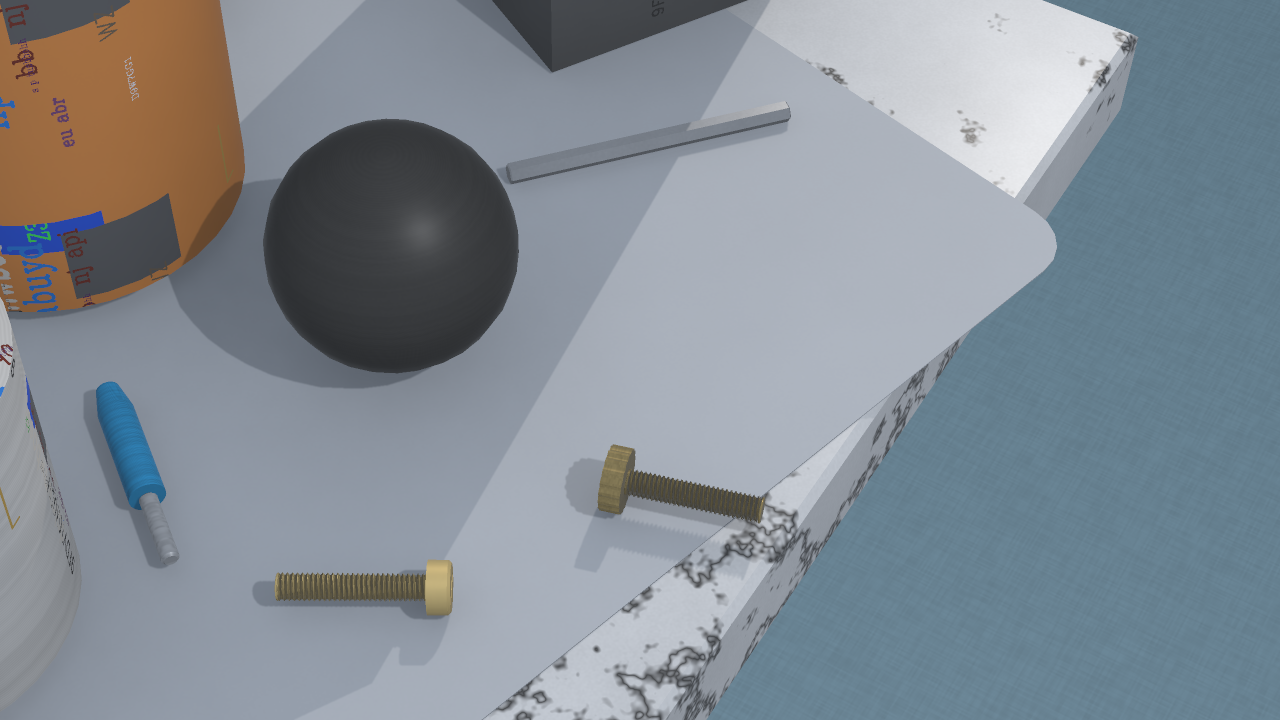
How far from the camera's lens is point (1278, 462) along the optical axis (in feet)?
5.278

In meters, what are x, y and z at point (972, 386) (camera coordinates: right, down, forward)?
(0.253, 0.020, 1.652)

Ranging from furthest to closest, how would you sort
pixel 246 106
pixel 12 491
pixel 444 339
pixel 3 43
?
1. pixel 246 106
2. pixel 444 339
3. pixel 3 43
4. pixel 12 491

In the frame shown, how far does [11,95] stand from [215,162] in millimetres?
63

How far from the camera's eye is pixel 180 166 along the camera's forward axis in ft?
1.589

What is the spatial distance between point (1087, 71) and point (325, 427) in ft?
0.731

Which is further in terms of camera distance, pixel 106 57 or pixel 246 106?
pixel 246 106

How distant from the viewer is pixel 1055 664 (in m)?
1.488

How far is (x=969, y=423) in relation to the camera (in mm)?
1628

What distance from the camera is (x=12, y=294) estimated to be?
0.488 metres

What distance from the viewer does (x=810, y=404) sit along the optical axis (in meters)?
0.487

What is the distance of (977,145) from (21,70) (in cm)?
23.5

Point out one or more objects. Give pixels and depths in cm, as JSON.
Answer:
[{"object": "bolt", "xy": [667, 490], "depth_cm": 45.9}, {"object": "ball", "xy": [391, 246], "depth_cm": 45.0}]

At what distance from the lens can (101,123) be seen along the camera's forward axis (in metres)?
0.459

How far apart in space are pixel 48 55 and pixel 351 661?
13.7 centimetres

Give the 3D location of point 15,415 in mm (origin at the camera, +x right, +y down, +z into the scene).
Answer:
(-113, 10, 392)

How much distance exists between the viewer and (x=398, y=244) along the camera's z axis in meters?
0.450

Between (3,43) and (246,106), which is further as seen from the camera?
(246,106)
